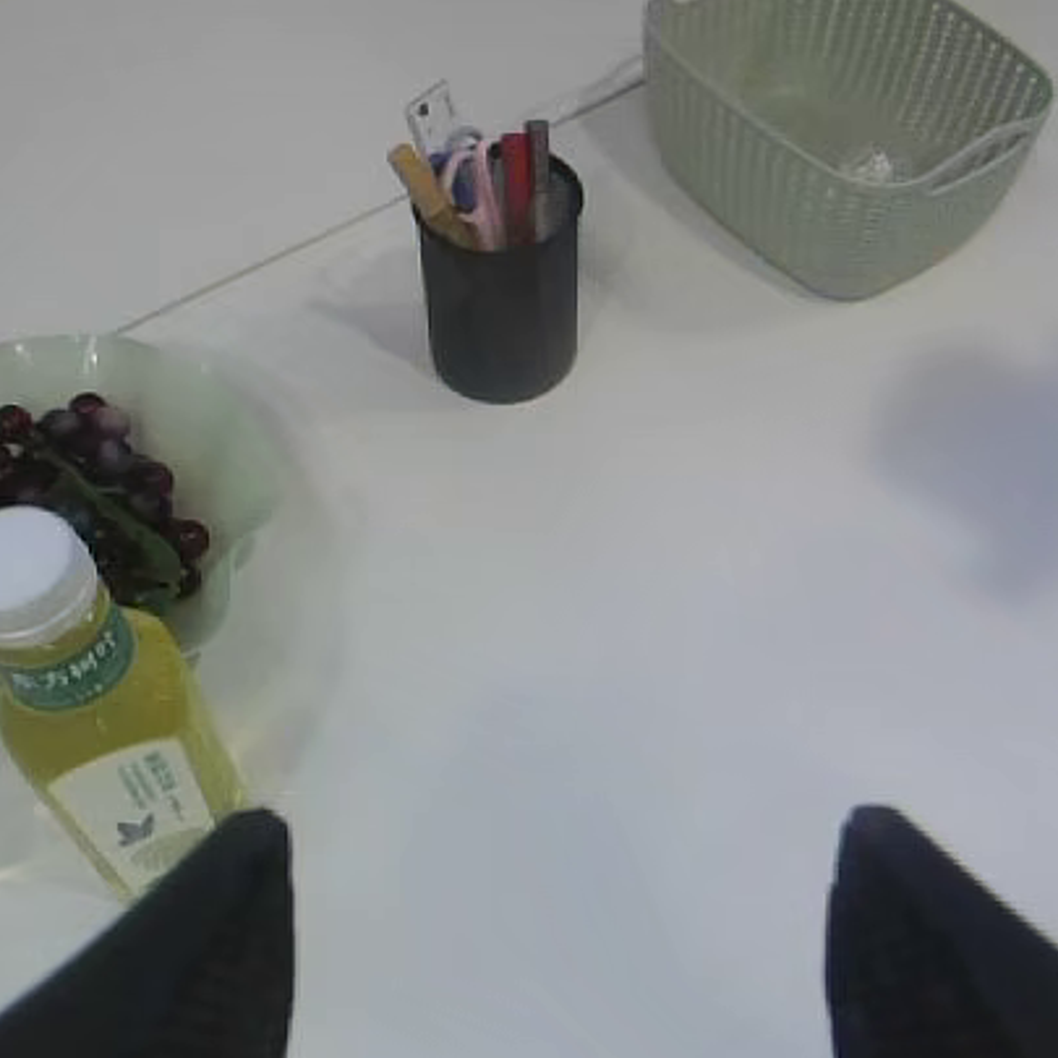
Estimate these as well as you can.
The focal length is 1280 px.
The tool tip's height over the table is 39.1 cm.
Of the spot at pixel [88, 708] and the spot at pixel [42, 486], the spot at pixel [88, 708] is higher.
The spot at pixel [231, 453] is 3.7 cm above the table.
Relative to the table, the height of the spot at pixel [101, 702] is 14.5 cm.
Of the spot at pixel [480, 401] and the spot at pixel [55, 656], the spot at pixel [55, 656] is higher.
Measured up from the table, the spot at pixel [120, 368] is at 4.3 cm.
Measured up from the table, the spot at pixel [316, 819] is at 0.0 cm.
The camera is 50.8 cm above the table.
